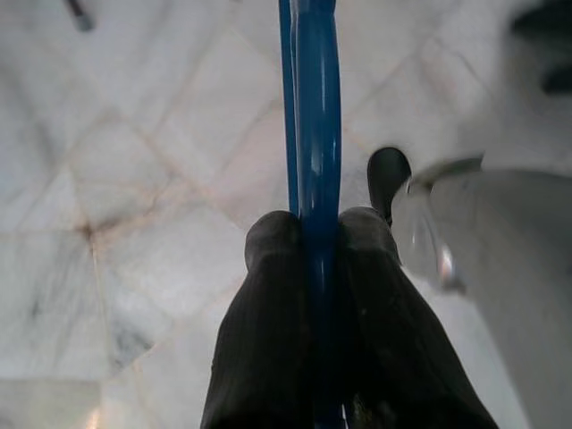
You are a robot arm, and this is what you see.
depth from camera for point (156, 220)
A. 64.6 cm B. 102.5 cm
A
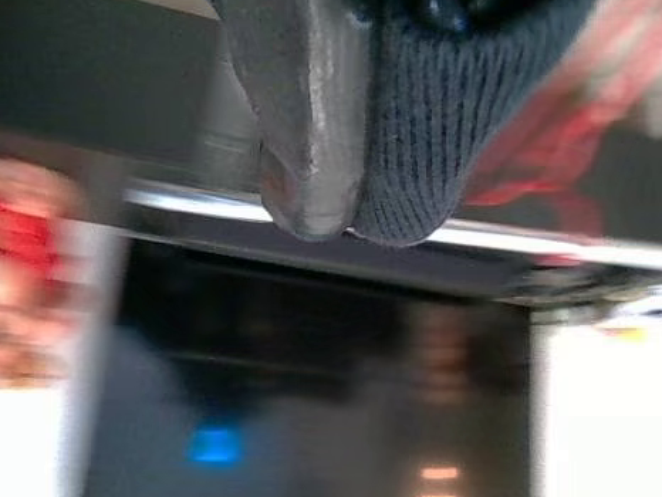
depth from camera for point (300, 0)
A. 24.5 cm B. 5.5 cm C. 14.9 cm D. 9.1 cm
D
